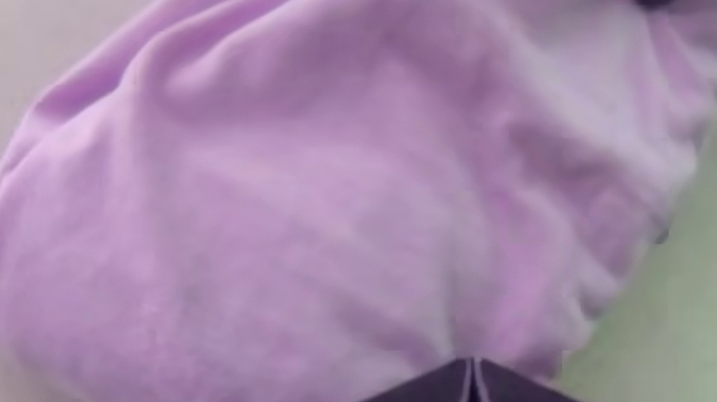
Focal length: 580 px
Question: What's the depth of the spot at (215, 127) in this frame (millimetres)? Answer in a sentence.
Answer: The distance from the camera to the spot at (215, 127) is 101 millimetres.

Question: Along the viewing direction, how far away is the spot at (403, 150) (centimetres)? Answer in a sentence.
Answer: From the viewpoint of this photo, the spot at (403, 150) is 10.8 centimetres away.

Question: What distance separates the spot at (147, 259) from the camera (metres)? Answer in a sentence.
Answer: The spot at (147, 259) appears at a camera distance of 0.093 metres.

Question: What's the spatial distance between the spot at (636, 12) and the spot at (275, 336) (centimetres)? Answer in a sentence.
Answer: The actual distance between the spot at (636, 12) and the spot at (275, 336) is close to 11.9 centimetres.

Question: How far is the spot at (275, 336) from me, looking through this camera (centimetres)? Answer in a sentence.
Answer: In camera coordinates, the spot at (275, 336) has a depth of 9.6 centimetres.

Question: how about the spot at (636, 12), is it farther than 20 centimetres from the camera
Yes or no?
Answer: no

